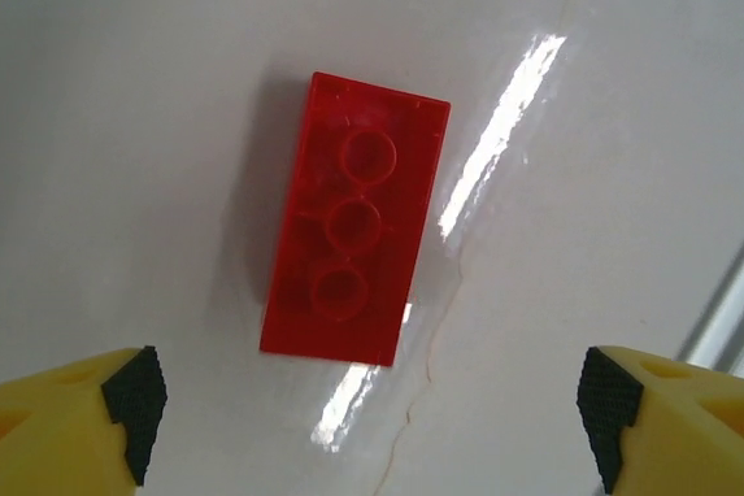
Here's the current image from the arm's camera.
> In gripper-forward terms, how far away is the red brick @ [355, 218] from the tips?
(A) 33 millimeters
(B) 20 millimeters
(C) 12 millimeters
A
